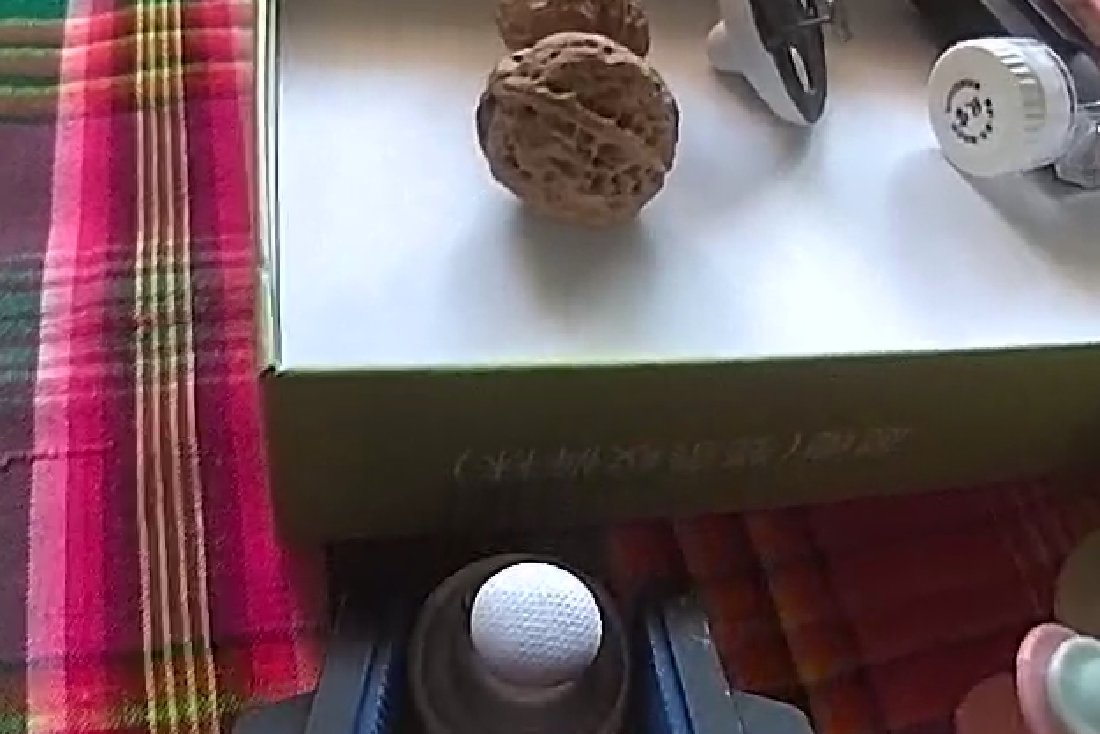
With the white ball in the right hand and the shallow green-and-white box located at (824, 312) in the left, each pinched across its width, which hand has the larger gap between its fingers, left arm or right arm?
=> Left arm
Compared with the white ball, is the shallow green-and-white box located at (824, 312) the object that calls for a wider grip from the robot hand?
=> Yes
